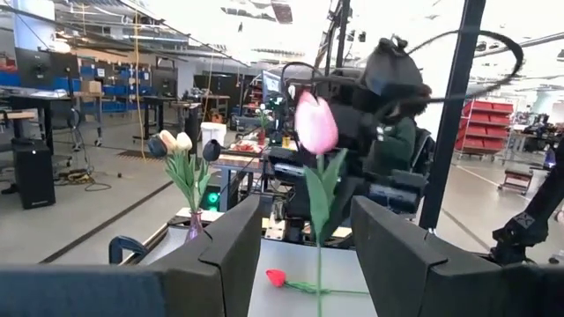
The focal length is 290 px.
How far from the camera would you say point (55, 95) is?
3.51 meters

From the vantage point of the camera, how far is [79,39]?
4.76 m

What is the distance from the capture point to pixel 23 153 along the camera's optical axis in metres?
2.70

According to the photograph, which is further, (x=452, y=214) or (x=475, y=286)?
(x=452, y=214)

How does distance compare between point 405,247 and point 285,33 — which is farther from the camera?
point 285,33

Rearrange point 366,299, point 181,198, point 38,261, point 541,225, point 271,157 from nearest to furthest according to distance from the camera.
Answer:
point 271,157 < point 366,299 < point 541,225 < point 38,261 < point 181,198

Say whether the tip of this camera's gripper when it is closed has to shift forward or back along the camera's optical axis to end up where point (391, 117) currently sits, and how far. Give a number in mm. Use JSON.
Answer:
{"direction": "forward", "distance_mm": 226}

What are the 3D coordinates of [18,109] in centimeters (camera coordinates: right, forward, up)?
(-277.2, 295.7, 53.7)

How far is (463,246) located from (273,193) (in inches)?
76.26

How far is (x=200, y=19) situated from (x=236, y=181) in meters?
3.85

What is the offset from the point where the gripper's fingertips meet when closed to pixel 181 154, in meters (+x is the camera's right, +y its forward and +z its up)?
(-0.237, 0.520, 0.033)

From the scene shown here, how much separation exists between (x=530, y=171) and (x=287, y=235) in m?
5.24

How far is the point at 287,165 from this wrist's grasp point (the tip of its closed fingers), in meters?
0.25

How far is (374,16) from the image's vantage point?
4.64 metres

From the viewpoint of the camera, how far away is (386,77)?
0.30 meters

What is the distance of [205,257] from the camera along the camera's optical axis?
6.1 centimetres

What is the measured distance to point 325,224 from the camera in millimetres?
301

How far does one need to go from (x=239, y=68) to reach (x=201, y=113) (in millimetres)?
1084

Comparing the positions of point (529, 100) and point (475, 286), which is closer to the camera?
point (475, 286)

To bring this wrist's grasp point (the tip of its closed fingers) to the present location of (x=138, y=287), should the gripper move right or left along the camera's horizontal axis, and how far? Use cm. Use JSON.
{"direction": "left", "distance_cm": 2.8}

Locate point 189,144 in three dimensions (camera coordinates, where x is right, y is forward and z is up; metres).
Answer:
(-0.215, 0.652, 0.037)

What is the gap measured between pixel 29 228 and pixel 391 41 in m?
3.19

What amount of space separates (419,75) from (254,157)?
64.43 inches

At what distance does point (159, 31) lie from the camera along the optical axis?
4977 mm

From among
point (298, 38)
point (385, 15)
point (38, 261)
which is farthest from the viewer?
point (298, 38)

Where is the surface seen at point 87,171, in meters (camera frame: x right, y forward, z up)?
(-2.607, 3.760, -0.138)

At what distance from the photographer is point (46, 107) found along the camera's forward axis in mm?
3426
